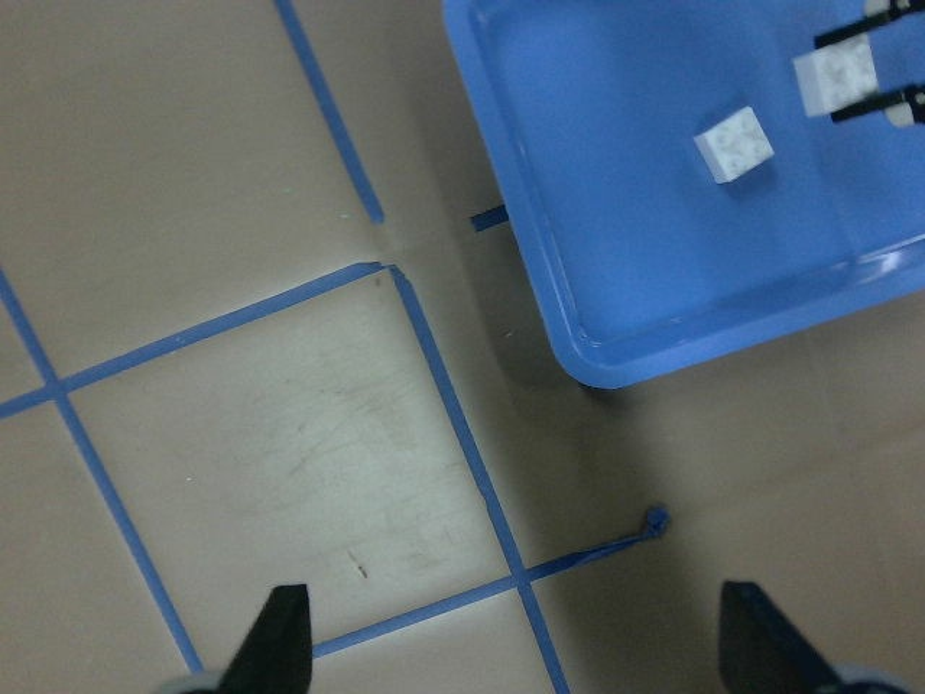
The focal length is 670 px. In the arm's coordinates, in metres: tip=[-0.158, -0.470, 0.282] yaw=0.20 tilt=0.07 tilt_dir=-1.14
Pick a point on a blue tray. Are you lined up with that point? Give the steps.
Blue tray: pixel (662, 271)
Spot straight below the gripper: (478, 361)
Offset right in the picture ≈ 0.121 m
Offset up in the picture ≈ 0.059 m
Picture right, in the arm's axes = (cos(yaw), sin(yaw)) = (cos(0.20), sin(0.20)) = (0.980, 0.199)
Picture up, in the arm's axes = (-sin(yaw), cos(yaw)) = (-0.199, 0.980)
Move = offset right × picture right + offset up × picture up = 0.121 × (0.980, 0.199) + 0.059 × (-0.199, 0.980) = (0.107, 0.082) m
Target = tip + move = (-0.158, -0.470) + (0.107, 0.082) = (-0.051, -0.388) m
Distance to move = √(0.107² + 0.082²) = 0.135 m
Lined up (within 0.02 m)? 0.135 ≥ 0.02, so no
